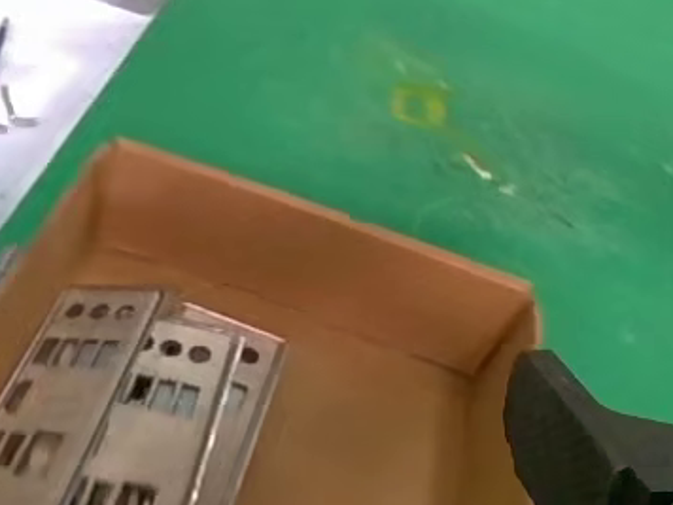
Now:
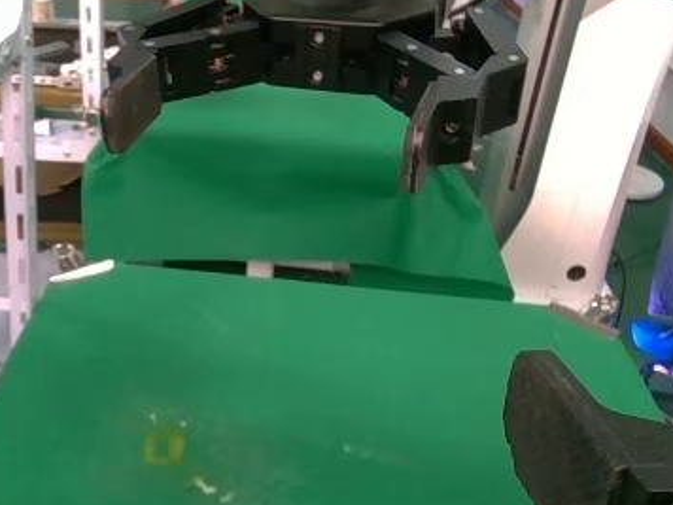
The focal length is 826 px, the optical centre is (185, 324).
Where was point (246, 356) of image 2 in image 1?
[528, 23]
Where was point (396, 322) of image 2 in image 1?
out of view
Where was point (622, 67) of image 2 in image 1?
out of view
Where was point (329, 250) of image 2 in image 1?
out of view
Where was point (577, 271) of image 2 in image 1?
out of view
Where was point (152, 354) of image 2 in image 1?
out of view
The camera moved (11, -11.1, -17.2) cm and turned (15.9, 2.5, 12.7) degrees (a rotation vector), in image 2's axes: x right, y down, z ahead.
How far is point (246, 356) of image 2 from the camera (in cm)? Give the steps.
Same point in image 1: (528, 23)
Lens distortion: small
With the camera's turn undone = (528, 23) rotated by (-15.9, -2.5, -12.7) degrees = (421, 208)
Shift in x = 421 - 246 = 175 px
Pixels from centre = 421 - 185 = 236 px
Depth = (focal length * move right - pixels from centre * move ahead) / shift = (826 * 11 - 236 * (-17.2)) / 175 = (9086 - (-4059.2)) / 175 = 13145.2 / 175 = 75.1 cm
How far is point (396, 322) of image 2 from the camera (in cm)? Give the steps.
Same point in image 1: out of view, so can't triangulate
Depth by eye: about 80.6 cm
